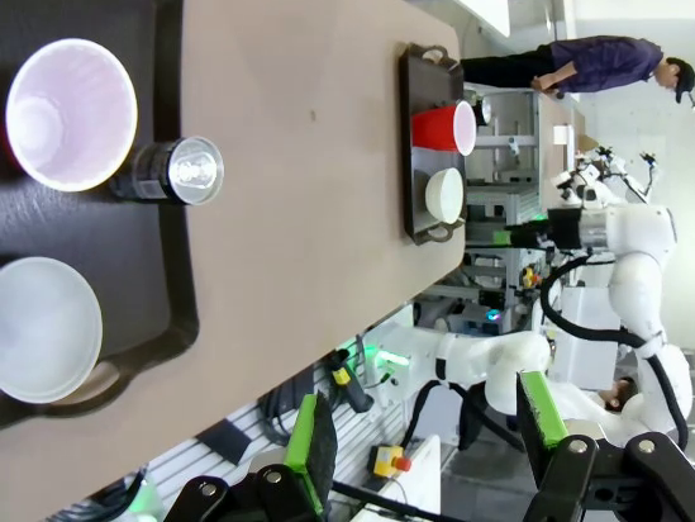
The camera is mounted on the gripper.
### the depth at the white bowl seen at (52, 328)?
roughly 31.7cm

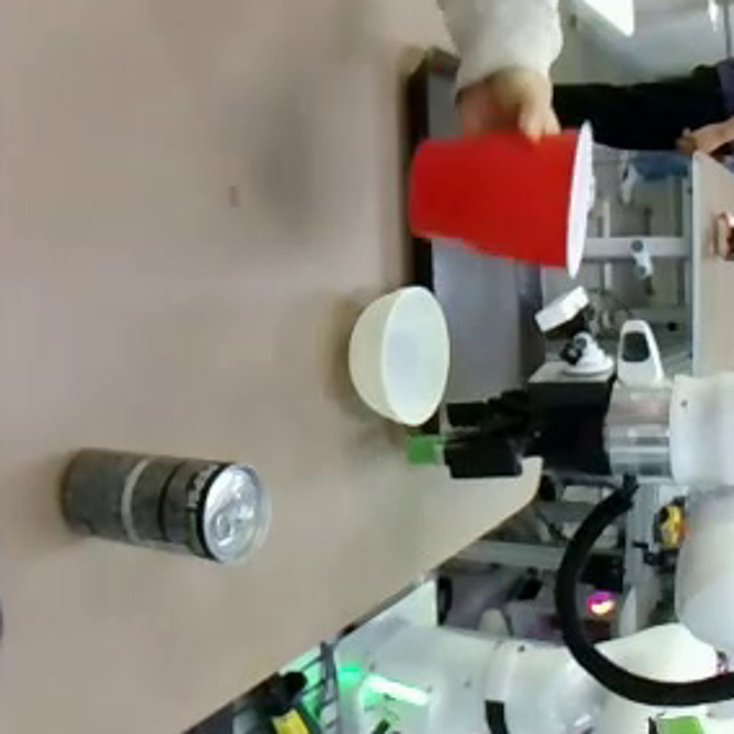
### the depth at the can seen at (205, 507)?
roughly 49.9cm

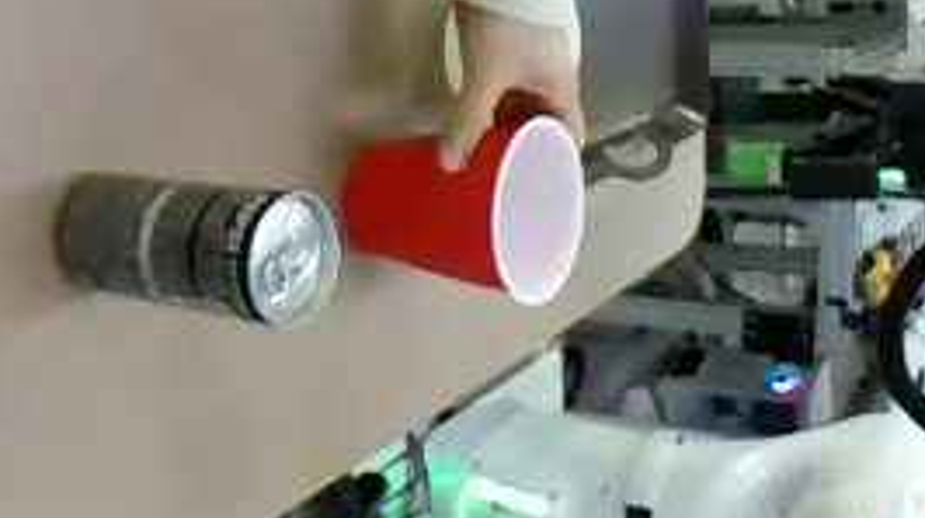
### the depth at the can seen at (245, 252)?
roughly 49.9cm

